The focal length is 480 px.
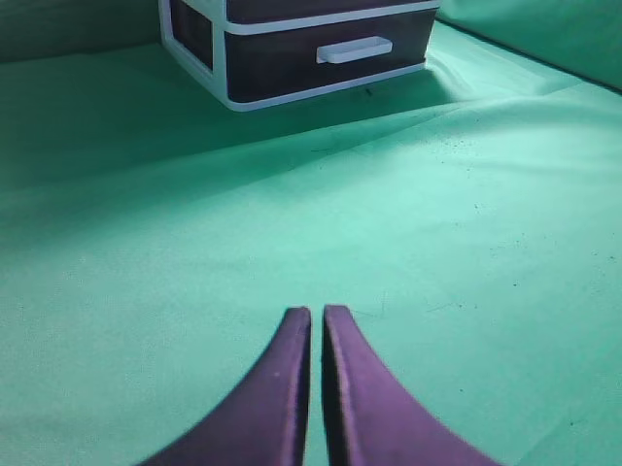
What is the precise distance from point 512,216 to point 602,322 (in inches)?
5.22

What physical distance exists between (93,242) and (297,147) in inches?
9.40

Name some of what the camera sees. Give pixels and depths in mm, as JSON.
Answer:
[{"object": "chest", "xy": [292, 48], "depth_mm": 583}]

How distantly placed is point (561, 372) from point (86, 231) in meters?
0.385

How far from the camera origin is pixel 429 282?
398 mm

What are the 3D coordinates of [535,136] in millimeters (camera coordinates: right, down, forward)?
(285, -103, 612)

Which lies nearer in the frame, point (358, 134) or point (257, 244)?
point (257, 244)

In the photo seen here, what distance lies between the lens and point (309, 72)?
61.9 centimetres

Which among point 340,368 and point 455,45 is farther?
point 455,45

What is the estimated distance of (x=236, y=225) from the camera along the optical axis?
1.408 ft

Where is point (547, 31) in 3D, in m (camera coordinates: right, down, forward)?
(0.390, -0.306, 0.796)

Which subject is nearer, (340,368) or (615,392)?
(340,368)

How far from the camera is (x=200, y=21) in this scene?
59.4 cm

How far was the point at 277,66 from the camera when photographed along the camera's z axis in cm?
58.8

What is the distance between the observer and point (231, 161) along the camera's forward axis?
503 mm

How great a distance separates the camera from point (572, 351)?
0.358m

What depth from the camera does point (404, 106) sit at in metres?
0.641

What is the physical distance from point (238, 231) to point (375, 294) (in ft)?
0.434
